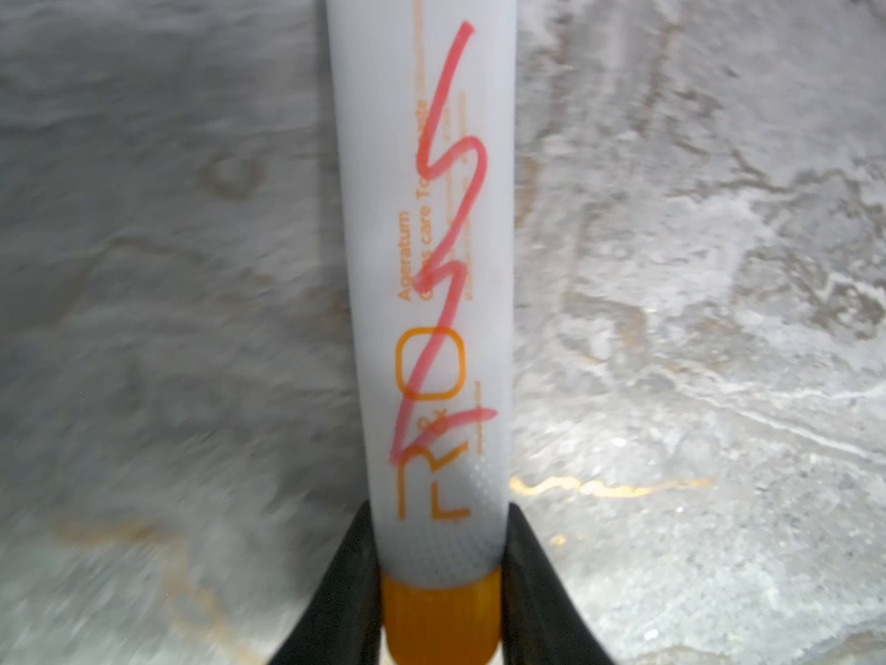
- TCP centering move for the orange cap located at (443, 627): 0.1 cm to the left, then 0.1 cm down
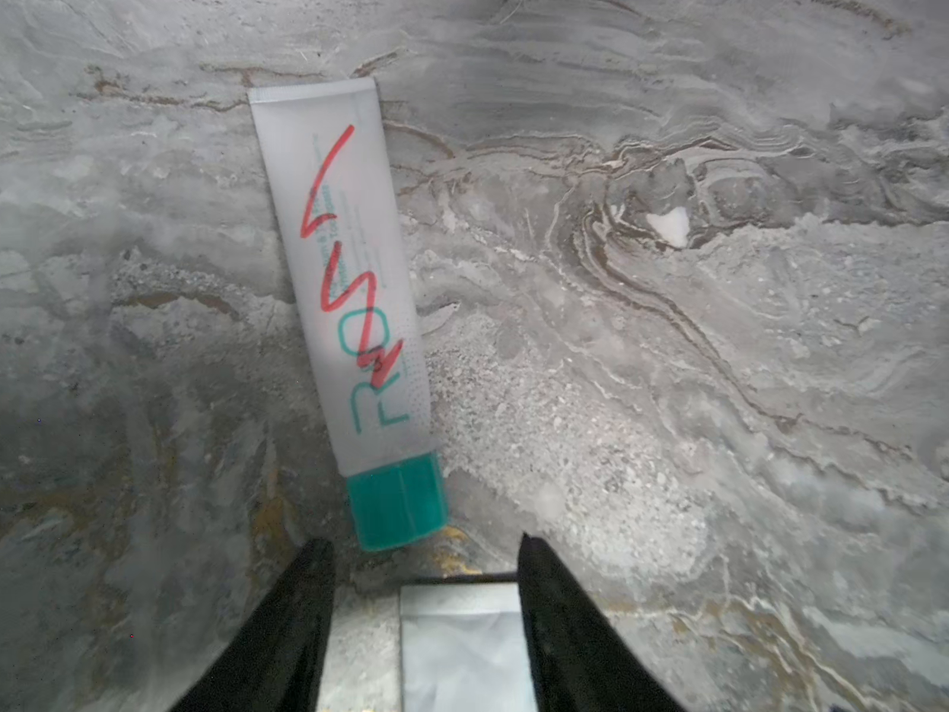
- TCP centering move for the white toothpaste tube located at (316, 122): 4.6 cm to the left, then 9.0 cm up
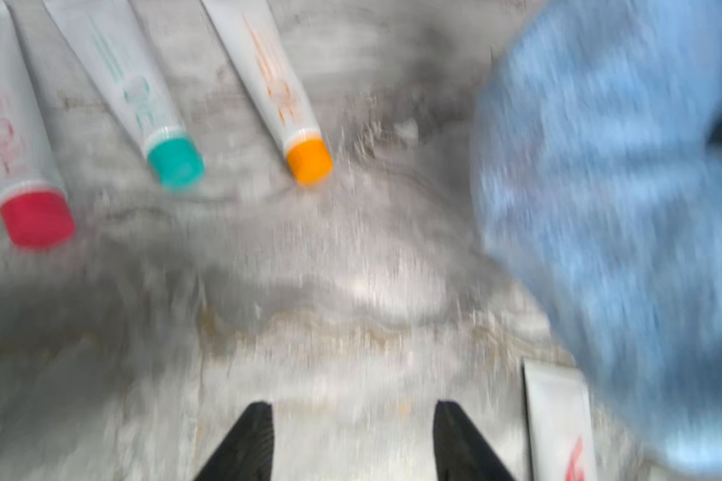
- TCP centering move for the blue cloth located at (708, 283): 13.4 cm to the right, then 0.5 cm up
